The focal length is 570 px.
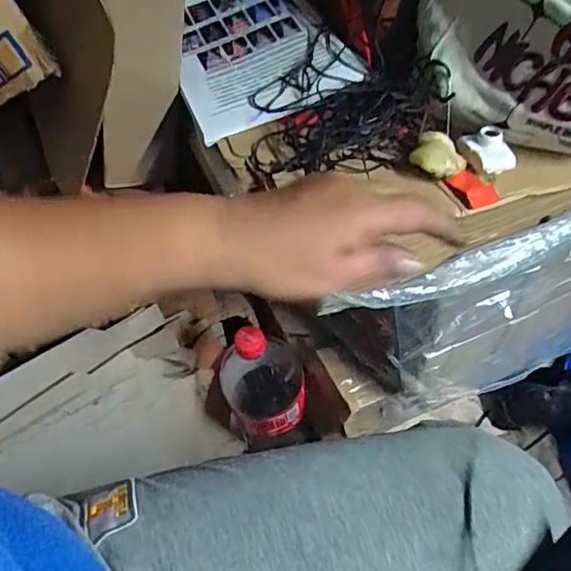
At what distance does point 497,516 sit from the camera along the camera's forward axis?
0.309 meters

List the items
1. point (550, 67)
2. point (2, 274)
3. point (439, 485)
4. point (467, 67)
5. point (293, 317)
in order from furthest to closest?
point (293, 317) → point (467, 67) → point (550, 67) → point (439, 485) → point (2, 274)

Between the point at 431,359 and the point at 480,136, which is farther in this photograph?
the point at 431,359

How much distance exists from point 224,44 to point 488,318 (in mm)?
363

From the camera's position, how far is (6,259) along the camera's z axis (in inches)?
10.82

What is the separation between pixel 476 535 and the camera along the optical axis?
303 millimetres

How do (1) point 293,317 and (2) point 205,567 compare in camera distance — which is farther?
(1) point 293,317

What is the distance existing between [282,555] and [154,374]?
367 mm

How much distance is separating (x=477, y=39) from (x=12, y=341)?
39.4 cm

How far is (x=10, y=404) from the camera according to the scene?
0.568m

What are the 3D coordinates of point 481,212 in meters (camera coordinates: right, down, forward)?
(0.151, -0.056, 0.436)

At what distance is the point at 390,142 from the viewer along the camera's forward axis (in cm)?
47.7

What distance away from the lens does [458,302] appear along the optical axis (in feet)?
1.510

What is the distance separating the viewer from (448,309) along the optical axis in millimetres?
462

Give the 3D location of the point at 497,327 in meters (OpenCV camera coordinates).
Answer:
(0.204, 0.040, 0.546)

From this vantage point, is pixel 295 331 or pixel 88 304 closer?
pixel 88 304

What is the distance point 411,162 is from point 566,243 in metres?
0.142

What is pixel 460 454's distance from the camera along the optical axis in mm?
324

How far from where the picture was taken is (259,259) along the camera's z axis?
11.57 inches

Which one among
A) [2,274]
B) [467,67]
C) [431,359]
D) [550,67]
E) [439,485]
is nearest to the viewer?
[2,274]

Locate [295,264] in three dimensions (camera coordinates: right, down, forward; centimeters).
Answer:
(0.5, -1.1, 29.6)

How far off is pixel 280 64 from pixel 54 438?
0.441 m

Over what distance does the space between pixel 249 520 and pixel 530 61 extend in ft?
1.206
